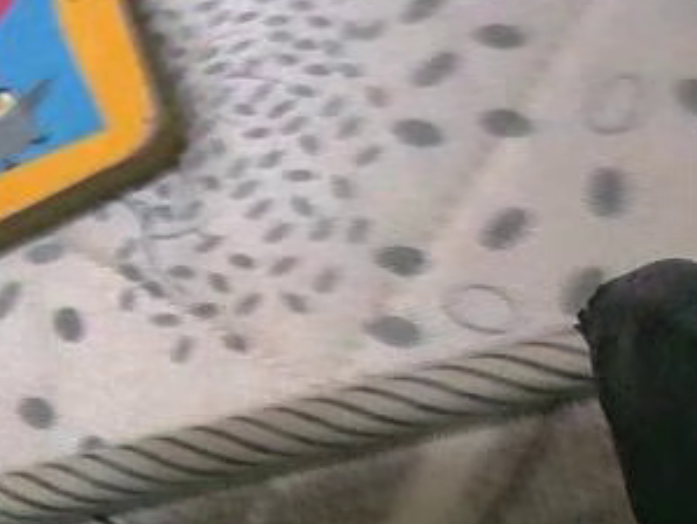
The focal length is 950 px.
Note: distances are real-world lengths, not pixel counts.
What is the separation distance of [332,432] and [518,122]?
6.0 centimetres

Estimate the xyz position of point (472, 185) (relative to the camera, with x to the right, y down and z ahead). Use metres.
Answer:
(0.020, -0.013, 0.158)

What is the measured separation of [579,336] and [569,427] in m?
0.013

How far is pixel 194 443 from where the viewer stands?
150 millimetres

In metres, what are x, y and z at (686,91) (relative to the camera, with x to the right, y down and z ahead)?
(0.052, -0.027, 0.155)

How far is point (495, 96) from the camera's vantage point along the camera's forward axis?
16.4cm

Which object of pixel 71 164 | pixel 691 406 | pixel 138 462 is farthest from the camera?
pixel 71 164

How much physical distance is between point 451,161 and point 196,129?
50mm

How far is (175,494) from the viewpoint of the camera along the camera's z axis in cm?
14.9

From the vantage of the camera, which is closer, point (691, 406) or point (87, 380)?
point (691, 406)

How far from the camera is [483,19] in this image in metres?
0.171

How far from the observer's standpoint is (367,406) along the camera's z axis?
5.71 inches

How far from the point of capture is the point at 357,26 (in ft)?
0.581

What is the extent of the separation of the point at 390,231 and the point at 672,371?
2.95 inches

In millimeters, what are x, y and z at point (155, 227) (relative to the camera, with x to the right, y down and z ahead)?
(-36, -6, 171)

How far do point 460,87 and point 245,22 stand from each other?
0.155 ft

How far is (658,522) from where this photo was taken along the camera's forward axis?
92 mm

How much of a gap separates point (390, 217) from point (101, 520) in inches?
2.77

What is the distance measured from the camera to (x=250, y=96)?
0.582 ft

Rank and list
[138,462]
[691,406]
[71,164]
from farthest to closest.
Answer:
[71,164], [138,462], [691,406]

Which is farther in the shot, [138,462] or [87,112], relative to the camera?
[87,112]

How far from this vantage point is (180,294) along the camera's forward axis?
0.537 feet

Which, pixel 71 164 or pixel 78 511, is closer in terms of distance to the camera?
pixel 78 511
